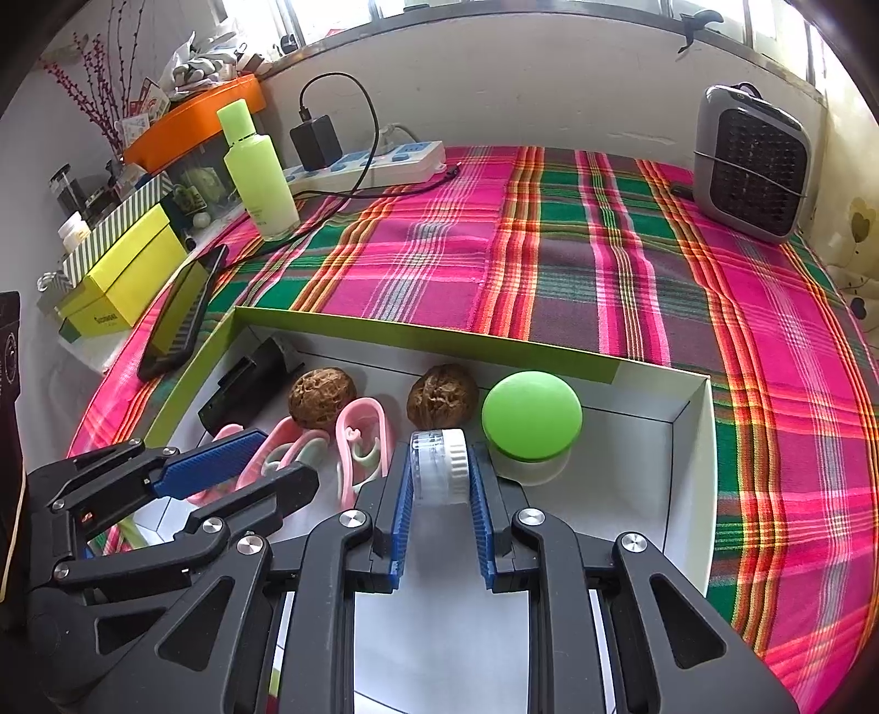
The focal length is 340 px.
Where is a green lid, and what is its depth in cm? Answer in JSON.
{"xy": [532, 415], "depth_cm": 10.6}
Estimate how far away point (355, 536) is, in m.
0.073
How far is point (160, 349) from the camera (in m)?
0.223
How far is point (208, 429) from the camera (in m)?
0.146
